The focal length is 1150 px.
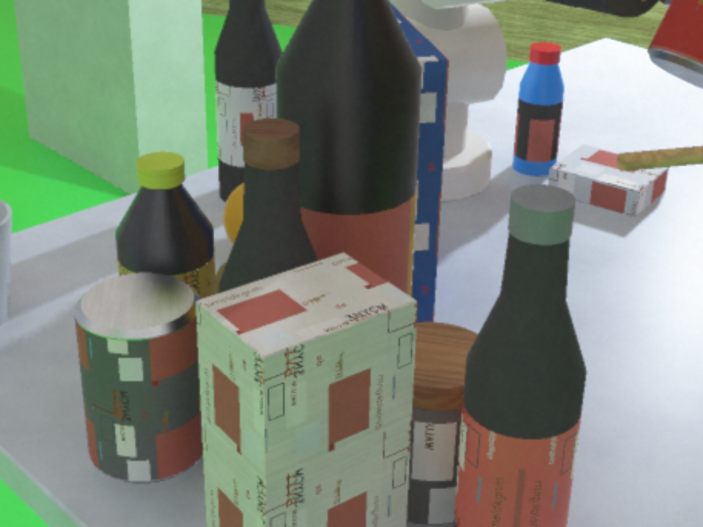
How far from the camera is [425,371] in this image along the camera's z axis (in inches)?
25.36

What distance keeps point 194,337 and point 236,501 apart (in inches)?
5.04

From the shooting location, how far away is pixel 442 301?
90.3 centimetres

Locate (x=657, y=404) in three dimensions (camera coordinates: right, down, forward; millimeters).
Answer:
(209, 96, 786)

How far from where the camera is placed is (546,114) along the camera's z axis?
108.9 centimetres

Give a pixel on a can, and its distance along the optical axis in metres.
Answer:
[140, 377], 0.663 metres

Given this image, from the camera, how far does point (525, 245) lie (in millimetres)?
531

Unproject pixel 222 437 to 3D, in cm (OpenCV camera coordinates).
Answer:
(-6.4, 8.6, 57.3)

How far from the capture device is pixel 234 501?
22.92 inches

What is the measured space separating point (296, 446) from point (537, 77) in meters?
0.624

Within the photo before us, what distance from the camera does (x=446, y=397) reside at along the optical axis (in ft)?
2.068

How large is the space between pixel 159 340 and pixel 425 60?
0.866 ft

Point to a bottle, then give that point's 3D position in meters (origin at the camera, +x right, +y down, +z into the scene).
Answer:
(539, 111), at (0.179, -0.145, 1.087)

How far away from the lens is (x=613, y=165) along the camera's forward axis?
1081mm

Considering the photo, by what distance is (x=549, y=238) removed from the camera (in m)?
0.526
